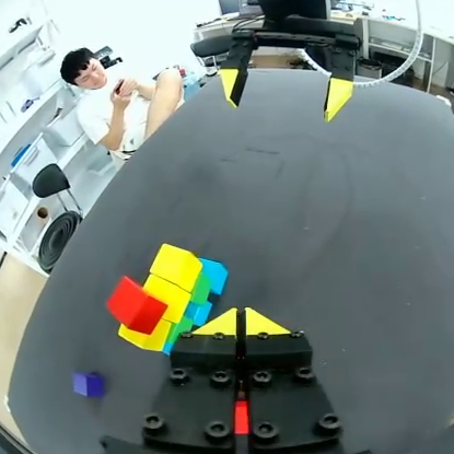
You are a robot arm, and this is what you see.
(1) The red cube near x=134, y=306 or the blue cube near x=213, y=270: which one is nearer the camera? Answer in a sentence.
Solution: Between the red cube near x=134, y=306 and the blue cube near x=213, y=270, the one that comes first in depth is the red cube.
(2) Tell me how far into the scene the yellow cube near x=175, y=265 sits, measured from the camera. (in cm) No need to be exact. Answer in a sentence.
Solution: Relative to the camera, the yellow cube near x=175, y=265 sits at a depth of 19 cm.
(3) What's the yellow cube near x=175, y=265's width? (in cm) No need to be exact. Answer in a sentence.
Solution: The estimated width of the yellow cube near x=175, y=265 is 4 cm.
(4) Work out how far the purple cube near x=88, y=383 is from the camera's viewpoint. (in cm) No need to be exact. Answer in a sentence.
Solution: From where the picture was taken, the purple cube near x=88, y=383 is about 19 cm away.
